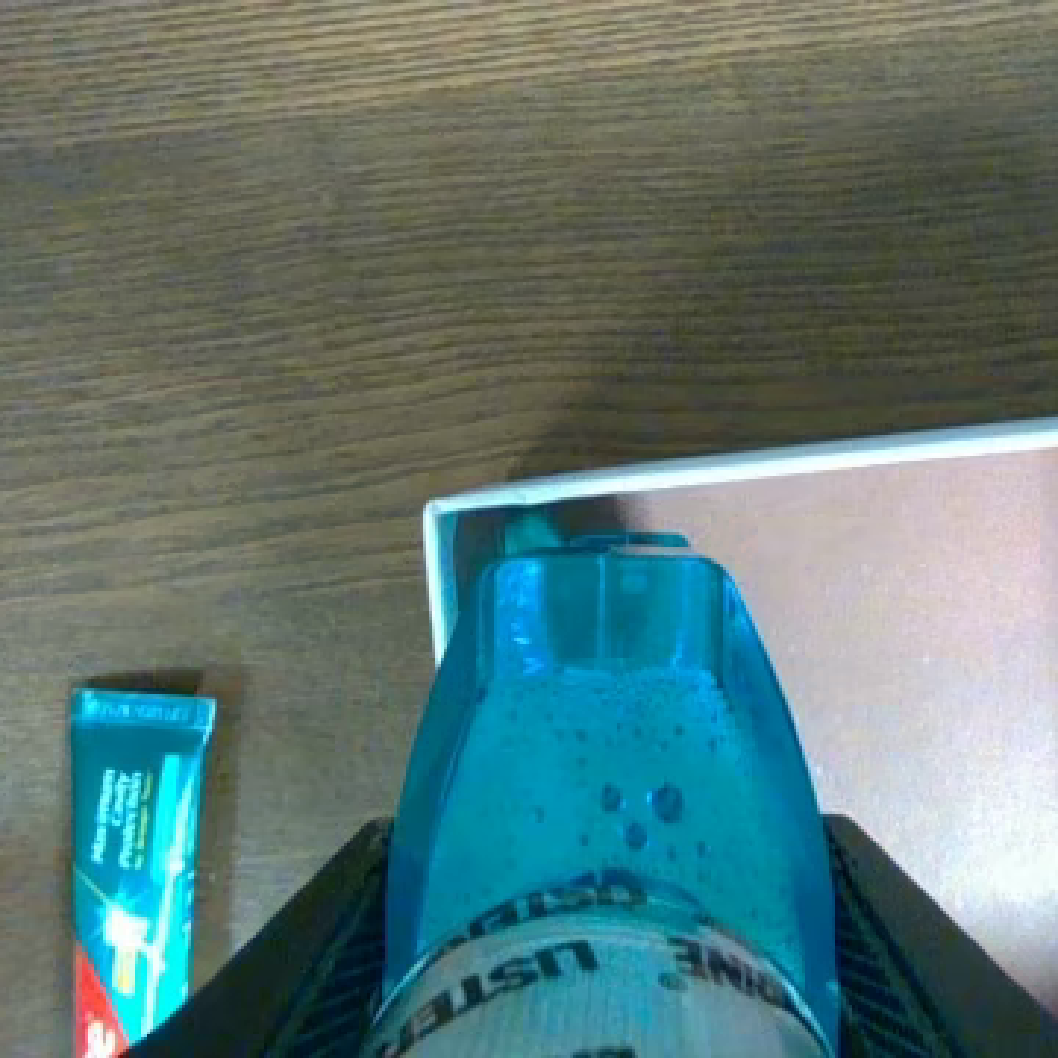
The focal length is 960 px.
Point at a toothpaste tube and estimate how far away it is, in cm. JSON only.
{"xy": [136, 733], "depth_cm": 21.1}
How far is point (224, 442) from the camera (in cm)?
21.5
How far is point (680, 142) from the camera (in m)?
0.21
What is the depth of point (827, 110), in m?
0.21
